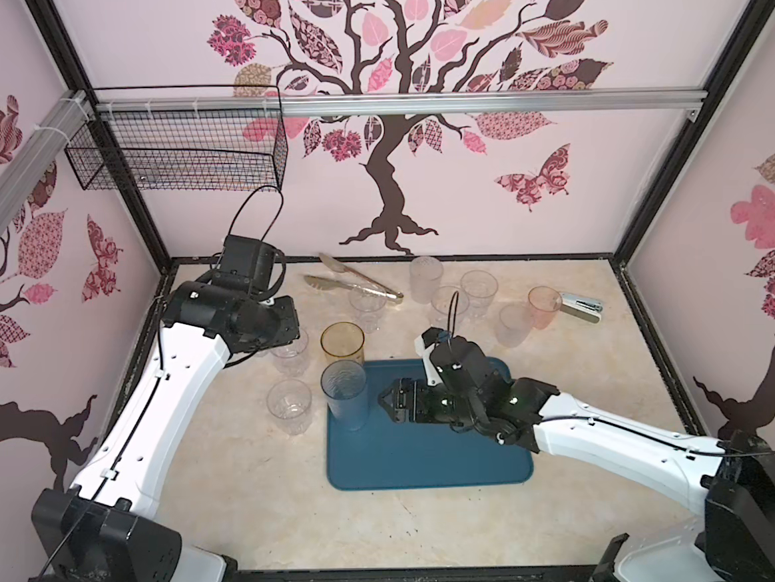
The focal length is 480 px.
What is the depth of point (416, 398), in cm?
71.6
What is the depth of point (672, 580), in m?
0.57
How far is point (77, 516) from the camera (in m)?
0.45
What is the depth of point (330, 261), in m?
1.20
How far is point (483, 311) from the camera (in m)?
1.09
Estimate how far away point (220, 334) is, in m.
0.50
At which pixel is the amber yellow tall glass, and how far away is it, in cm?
(340, 339), 91.9 cm
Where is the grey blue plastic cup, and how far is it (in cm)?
(343, 382), 91.0 cm
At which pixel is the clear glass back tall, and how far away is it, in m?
(426, 273), 1.119 m
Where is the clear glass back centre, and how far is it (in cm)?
(369, 307), 112.0 cm
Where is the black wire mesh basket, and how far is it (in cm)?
(234, 150), 81.1 cm
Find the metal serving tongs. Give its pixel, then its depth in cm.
(324, 283), 116.9 cm
